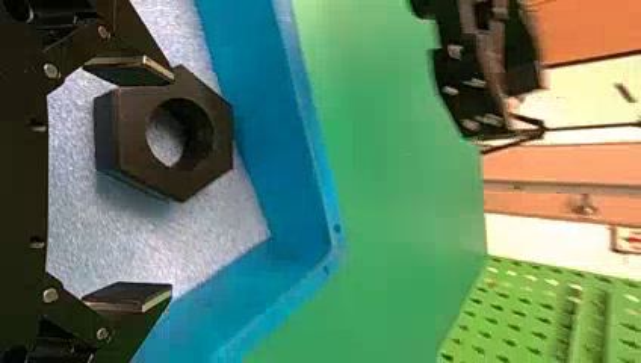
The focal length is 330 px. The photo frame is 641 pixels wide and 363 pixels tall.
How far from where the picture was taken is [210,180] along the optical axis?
0.27 m

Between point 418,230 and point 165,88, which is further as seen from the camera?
point 418,230

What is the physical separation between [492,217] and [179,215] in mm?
1484

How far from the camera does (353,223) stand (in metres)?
0.48

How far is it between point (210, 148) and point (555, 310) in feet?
2.92

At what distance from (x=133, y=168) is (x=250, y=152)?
11.1cm

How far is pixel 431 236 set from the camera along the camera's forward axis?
0.69m

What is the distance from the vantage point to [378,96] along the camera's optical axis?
51.6cm

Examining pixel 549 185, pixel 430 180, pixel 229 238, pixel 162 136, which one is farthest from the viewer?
pixel 549 185

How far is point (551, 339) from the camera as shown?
71.0cm

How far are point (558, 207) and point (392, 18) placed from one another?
51.02 inches

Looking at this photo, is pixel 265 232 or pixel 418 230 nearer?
pixel 265 232

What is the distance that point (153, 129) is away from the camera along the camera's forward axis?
10.39 inches

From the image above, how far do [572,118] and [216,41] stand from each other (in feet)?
8.36

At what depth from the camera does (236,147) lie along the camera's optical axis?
12.56 inches

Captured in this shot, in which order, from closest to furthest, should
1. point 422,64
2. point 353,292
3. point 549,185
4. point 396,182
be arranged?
point 353,292, point 396,182, point 422,64, point 549,185

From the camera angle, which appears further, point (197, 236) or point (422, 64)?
point (422, 64)

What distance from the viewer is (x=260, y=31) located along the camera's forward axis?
25.5 centimetres

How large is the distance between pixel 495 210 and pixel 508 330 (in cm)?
86.2

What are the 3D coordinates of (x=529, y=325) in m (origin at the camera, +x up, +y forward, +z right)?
(-0.330, 0.753, 0.484)

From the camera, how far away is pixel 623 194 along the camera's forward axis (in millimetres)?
1432

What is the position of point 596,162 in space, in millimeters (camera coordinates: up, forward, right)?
(117, 1720, 1462)

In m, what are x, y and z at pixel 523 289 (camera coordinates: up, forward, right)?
(-0.280, 0.861, 0.537)
